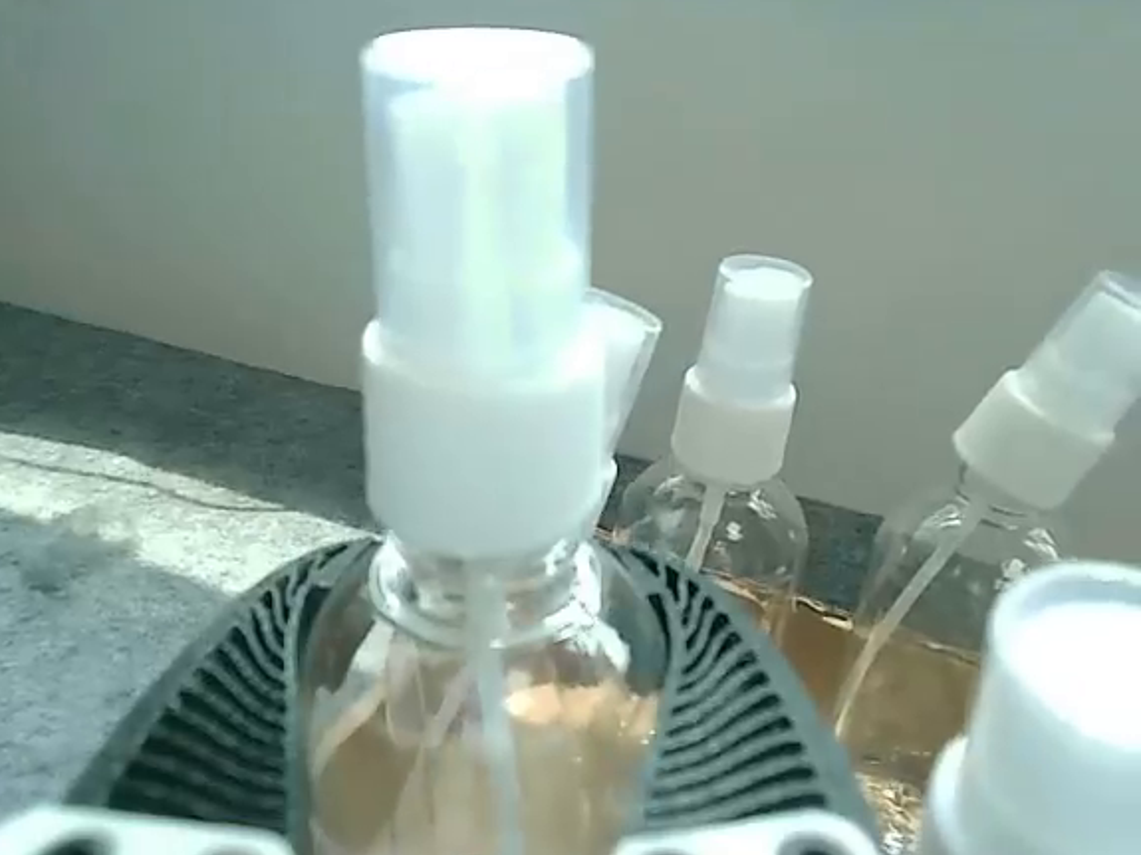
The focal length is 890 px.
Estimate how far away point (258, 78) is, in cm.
39.9
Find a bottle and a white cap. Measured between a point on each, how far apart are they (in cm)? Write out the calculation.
Bottle: pixel (953, 546), depth: about 18.3 cm
White cap: pixel (737, 401), depth: about 17.0 cm
Difference in the image plane: about 5.6 cm
Depth difference = 18.3 - 17.0 = 1.3 cm
Distance = sqrt(difference in the image plane^2 + depth difference^2) = sqrt(5.6^2 + 1.3^2) = 5.7 cm
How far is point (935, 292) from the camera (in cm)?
32.6
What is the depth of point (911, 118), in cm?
30.7
